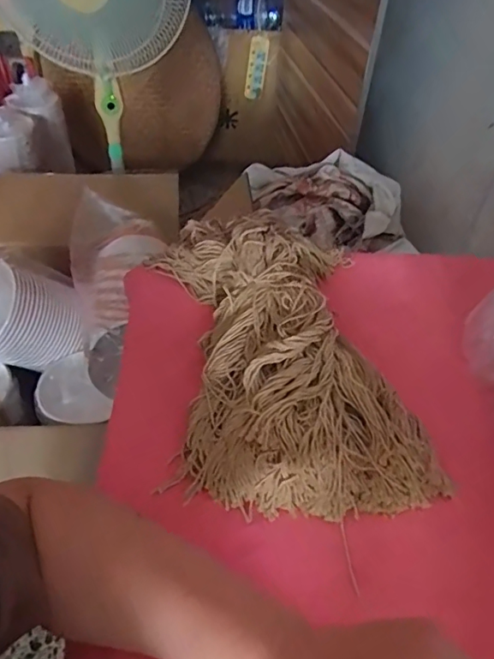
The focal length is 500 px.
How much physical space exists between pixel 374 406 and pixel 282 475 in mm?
97

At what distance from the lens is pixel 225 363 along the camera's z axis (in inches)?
17.26

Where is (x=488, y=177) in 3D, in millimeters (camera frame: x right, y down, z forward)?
(463, -291, 954)

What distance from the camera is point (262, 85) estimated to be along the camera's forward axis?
2134 millimetres

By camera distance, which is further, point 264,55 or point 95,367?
point 264,55

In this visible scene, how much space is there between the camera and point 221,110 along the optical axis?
7.081ft

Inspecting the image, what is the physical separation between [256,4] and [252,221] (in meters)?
1.825

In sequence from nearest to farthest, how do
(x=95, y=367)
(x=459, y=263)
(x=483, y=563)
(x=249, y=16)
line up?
(x=483, y=563), (x=459, y=263), (x=95, y=367), (x=249, y=16)

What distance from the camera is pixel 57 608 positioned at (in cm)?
30.1

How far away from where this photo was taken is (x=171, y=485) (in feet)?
1.301

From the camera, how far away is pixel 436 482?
400 mm

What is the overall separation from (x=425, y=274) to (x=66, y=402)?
60.0cm

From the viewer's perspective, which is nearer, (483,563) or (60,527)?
(60,527)

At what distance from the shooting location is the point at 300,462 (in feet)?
1.287

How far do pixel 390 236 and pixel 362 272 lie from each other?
53.3cm

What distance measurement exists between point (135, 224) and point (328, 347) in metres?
0.719

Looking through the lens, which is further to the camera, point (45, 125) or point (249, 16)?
point (249, 16)

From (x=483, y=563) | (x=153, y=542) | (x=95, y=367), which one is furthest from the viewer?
(x=95, y=367)

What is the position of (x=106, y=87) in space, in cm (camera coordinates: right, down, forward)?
(-37.1, -63.8, 131.4)

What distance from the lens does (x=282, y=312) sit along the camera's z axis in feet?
1.530

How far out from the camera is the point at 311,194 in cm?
108.1

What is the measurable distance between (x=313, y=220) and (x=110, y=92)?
69.9cm

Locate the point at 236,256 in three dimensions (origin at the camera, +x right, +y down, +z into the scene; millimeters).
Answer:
(-11, -77, 524)
